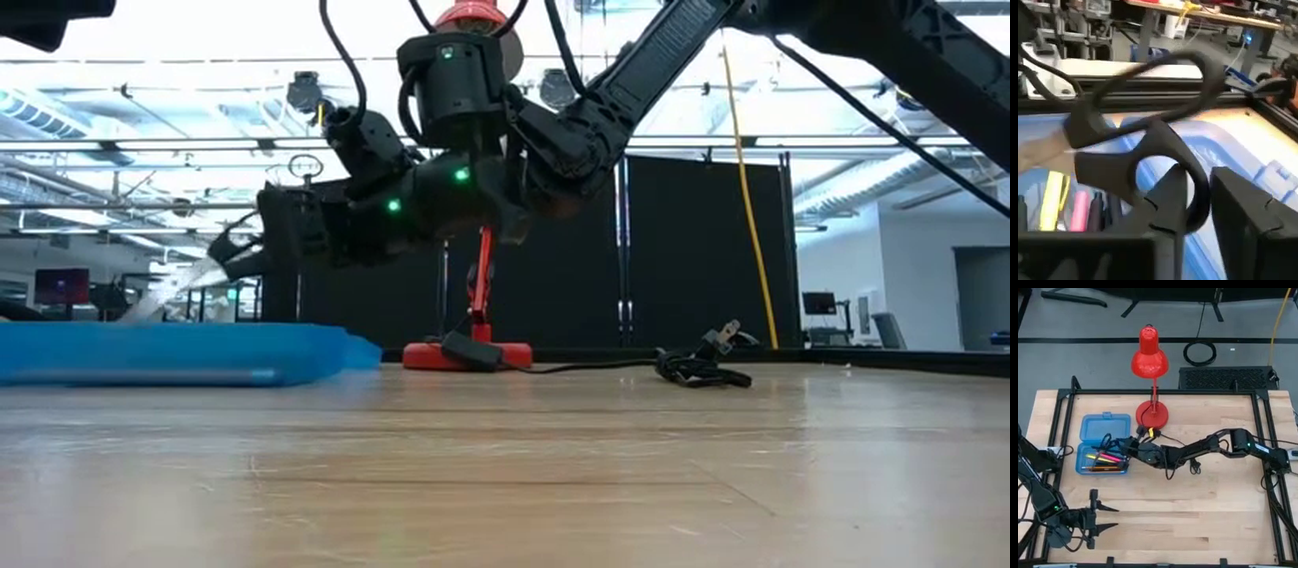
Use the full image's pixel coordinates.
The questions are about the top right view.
the black-handled scissors at (1133, 106) offset from the jaw tips along pointing direction (mm)	248
sideways alignment to the black-handled scissors at (1133, 106) (mm; use signs: + is right)	-58
